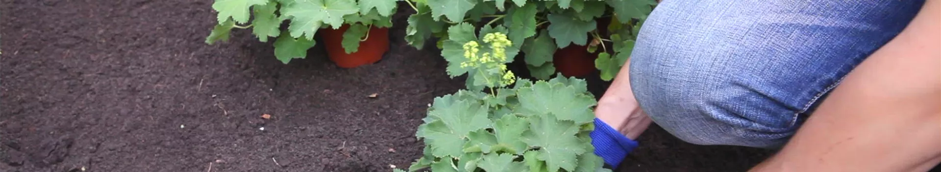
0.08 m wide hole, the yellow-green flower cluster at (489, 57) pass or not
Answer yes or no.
Yes
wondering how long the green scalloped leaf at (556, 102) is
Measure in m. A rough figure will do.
0.1 m
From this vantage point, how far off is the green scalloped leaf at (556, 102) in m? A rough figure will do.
1.6 m
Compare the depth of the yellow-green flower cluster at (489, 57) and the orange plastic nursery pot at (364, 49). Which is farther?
The orange plastic nursery pot
